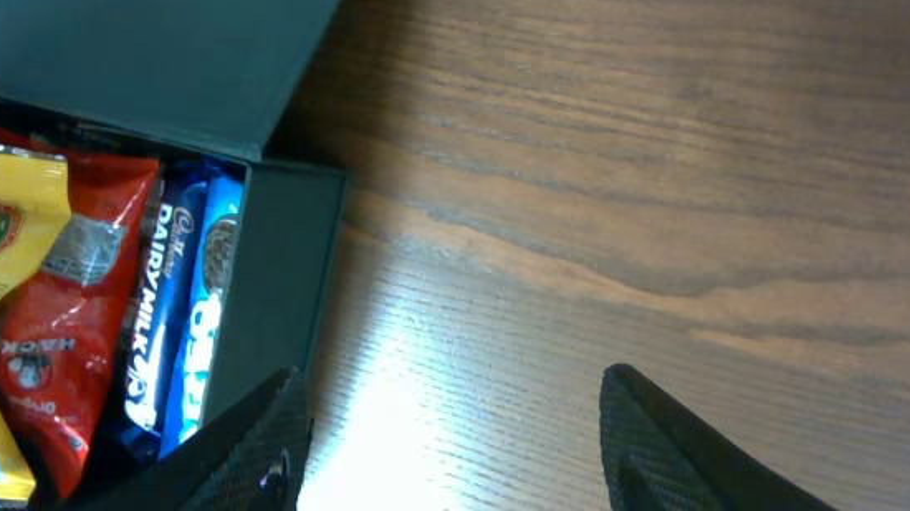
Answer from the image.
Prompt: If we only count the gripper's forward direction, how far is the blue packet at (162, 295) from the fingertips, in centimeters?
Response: 13.4cm in the pointing direction.

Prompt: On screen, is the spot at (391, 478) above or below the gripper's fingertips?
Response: The spot at (391, 478) appears below the gripper's fingertips in the photo.

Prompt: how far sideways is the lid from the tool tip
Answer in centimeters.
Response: Best guess: 12.8cm to the left.

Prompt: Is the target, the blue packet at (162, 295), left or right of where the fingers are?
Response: The blue packet at (162, 295)? left.

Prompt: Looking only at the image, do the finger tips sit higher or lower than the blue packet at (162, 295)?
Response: The finger tips are lower in the image.

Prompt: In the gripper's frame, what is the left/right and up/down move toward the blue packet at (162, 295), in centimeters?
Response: You'd move 13.1cm to the left and 6.6cm down.

